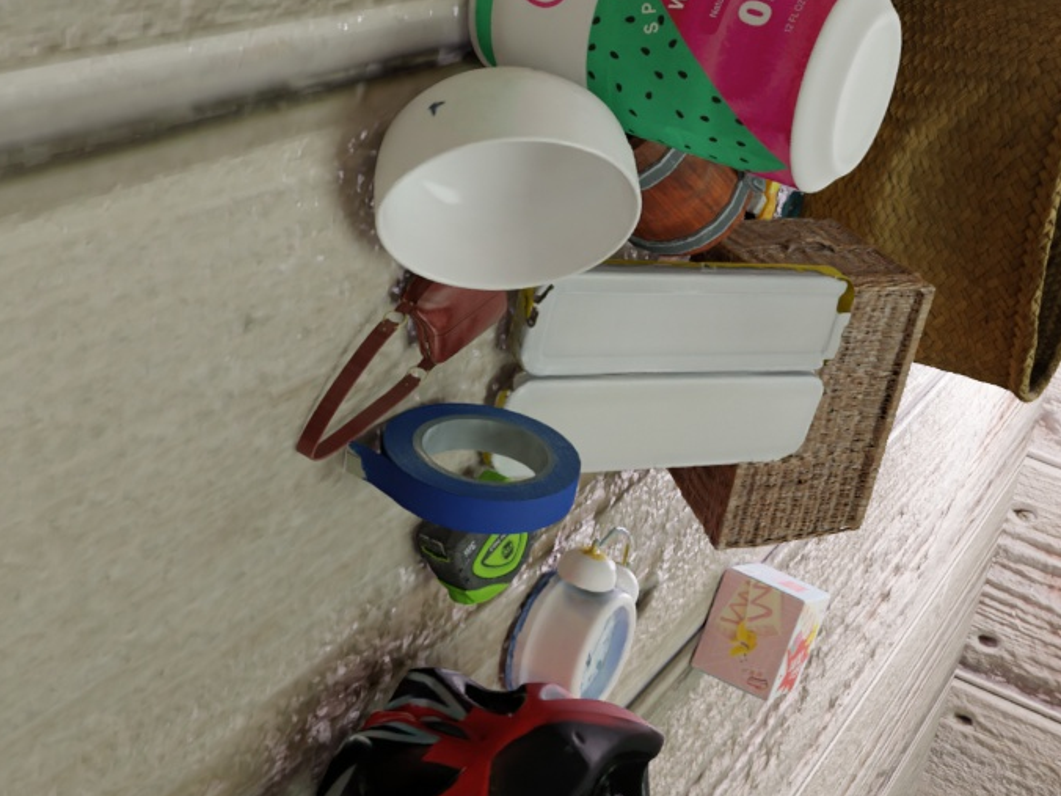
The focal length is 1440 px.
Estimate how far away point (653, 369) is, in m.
0.771
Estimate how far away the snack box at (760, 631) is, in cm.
126.8
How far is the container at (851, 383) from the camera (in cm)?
92.1
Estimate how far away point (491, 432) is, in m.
0.642
